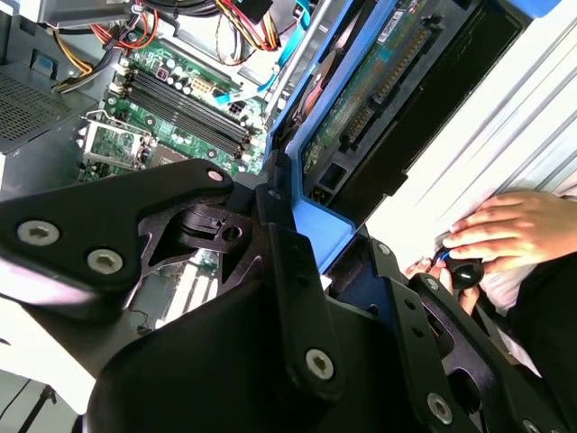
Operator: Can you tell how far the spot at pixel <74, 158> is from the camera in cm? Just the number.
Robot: 40
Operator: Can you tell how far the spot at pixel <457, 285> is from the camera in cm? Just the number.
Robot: 46
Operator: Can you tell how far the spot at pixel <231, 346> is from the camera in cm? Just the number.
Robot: 7
